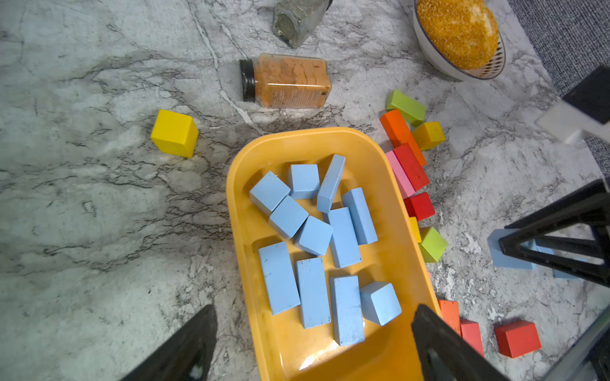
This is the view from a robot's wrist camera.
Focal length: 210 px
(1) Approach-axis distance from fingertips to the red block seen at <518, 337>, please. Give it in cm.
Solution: 10.5 cm
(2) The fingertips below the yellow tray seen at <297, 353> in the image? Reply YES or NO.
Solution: NO
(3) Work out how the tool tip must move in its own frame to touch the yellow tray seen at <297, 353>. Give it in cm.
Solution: Left 1.4 cm, down 13.7 cm, forward 5.8 cm
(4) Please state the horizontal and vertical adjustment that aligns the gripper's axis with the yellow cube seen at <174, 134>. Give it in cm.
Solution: Left 12.9 cm, up 4.5 cm
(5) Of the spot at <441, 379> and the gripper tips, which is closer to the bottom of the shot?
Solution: The spot at <441, 379>
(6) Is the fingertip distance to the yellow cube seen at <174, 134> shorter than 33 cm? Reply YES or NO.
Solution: YES
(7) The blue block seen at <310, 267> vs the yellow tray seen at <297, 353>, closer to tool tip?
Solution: The blue block
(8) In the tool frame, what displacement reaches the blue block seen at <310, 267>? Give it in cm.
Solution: Left 0.1 cm, down 7.4 cm, forward 10.1 cm
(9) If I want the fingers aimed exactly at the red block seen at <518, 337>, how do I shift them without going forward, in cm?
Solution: Right 26.7 cm, down 19.2 cm
